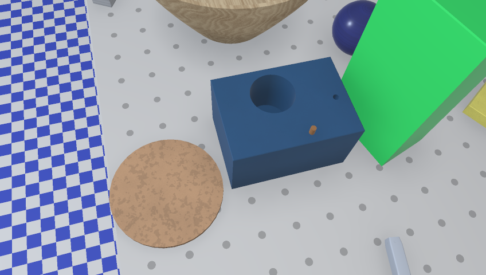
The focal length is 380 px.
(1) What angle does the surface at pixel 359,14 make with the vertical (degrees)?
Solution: 67
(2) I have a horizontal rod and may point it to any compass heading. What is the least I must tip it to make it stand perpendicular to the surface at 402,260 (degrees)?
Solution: 90
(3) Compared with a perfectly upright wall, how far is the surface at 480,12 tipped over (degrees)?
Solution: 90
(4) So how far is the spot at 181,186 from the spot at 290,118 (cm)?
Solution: 11
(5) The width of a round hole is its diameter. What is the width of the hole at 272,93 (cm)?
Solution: 4
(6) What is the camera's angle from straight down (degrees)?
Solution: 27
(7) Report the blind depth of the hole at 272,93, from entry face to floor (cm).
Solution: 5
